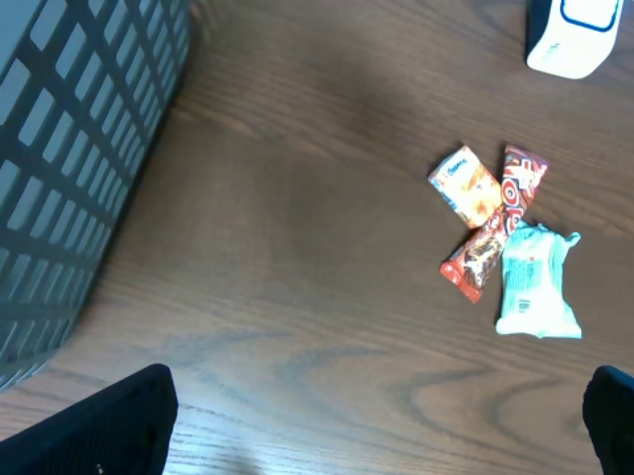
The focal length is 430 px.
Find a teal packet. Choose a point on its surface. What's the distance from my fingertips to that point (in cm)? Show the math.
Where the fingertips would meet: pixel (375, 389), depth ≈ 9.5 cm
Teal packet: pixel (536, 314), depth ≈ 45.6 cm
Ahead = object depth − fingertip depth = 45.6 − 9.5 = 36.1 cm
Right of the fingertips ≈ 16.8 cm
Down from the fingertips ≈ 4.8 cm
Distance = √(ahead² + right² + down²) = √(36.1² + 16.8² + 4.8²) = 40.1 cm
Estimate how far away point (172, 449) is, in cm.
36.3
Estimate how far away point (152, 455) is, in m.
0.087
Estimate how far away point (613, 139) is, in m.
0.543
